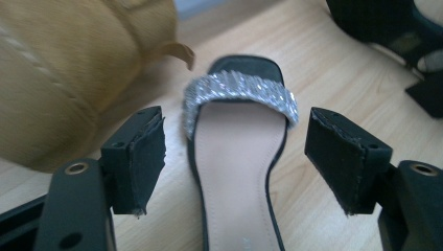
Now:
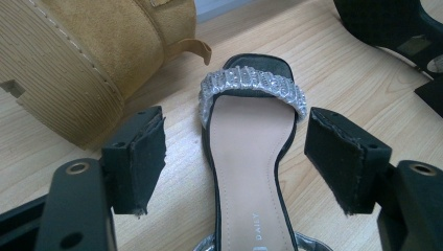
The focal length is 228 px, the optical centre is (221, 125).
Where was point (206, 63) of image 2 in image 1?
[189, 68]
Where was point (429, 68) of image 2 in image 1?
[419, 67]
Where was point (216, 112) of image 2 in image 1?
[202, 121]
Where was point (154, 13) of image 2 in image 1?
[127, 15]
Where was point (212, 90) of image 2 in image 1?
[197, 100]
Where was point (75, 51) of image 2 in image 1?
[29, 65]
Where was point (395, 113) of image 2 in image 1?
[386, 114]
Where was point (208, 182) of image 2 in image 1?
[194, 198]
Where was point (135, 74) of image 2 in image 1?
[108, 86]
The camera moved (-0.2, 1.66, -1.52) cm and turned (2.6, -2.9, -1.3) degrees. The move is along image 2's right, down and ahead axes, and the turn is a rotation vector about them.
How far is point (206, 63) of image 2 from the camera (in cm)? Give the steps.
In image 1: (189, 68)
Lens distortion: small
Without the rotation = (189, 68) rotated by (-2.6, 2.9, 1.3) degrees = (202, 79)
Shift in y = 79 − 63 = 16 px
Pixels from centre = 79 − 125 = -46 px
Depth = (focal length × move down − pixels from centre × move ahead) ÷ shift = (228 × 1.66 − (-46) × (-1.52)) ÷ 16 = (378.48 − 69.92) ÷ 16 = 308.56 ÷ 16 = 19.3 cm
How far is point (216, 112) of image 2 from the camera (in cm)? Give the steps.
In image 1: (202, 121)
Lens distortion: small
Without the rotation = (202, 121) rotated by (-2.6, 2.9, 1.3) degrees = (214, 131)
Shift in y = 131 − 112 = 19 px
Pixels from centre = 131 − 125 = 6 px
Depth = (focal length × move down − pixels from centre × move ahead) ÷ shift = (228 × 1.66 − 6 × (-1.52)) ÷ 19 = (378.48 − (-9.12)) ÷ 19 = 387.6 ÷ 19 = 20.4 cm
